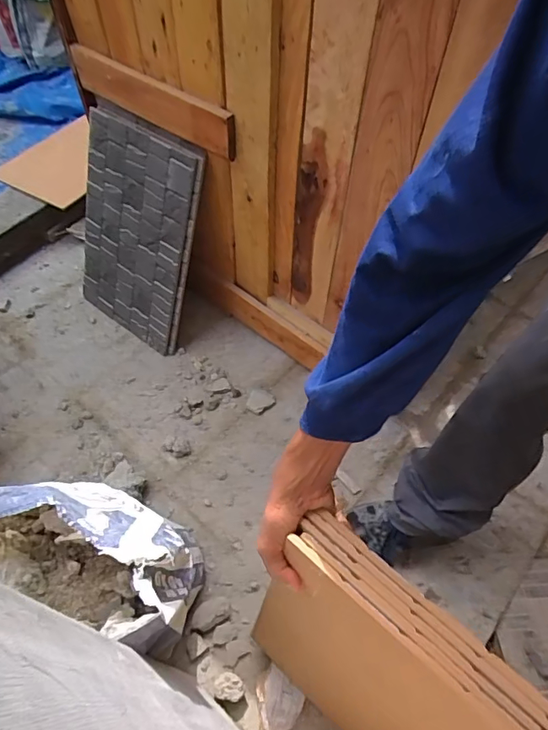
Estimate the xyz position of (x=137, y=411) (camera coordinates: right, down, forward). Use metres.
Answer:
(-0.293, 0.101, 1.055)

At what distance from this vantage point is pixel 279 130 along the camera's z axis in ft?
2.49

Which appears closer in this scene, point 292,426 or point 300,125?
point 300,125

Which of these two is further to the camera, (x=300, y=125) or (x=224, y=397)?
(x=224, y=397)

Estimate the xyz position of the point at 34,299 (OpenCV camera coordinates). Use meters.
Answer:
(-0.600, -0.163, 1.226)

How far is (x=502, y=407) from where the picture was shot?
1.892ft

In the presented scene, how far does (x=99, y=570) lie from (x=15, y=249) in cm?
102.9

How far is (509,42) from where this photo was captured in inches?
8.95

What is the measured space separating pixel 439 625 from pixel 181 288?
0.80 meters

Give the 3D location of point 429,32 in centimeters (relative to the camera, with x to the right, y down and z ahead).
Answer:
(17.2, -36.7, 54.1)

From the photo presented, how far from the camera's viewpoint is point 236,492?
0.95m

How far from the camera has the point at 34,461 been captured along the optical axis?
98.1 cm

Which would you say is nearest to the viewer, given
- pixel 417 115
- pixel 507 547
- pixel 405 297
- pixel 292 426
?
pixel 405 297

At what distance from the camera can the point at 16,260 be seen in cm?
128.4

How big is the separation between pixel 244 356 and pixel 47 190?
74.6 centimetres

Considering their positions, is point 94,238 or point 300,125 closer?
point 300,125

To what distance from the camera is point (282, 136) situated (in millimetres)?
766

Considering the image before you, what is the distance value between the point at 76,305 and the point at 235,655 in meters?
0.87

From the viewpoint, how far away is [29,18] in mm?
1772

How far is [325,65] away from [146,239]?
0.52 m

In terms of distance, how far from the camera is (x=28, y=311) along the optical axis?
1203mm

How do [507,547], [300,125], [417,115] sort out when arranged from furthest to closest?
1. [507,547]
2. [300,125]
3. [417,115]

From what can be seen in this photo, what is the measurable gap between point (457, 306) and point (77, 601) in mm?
454
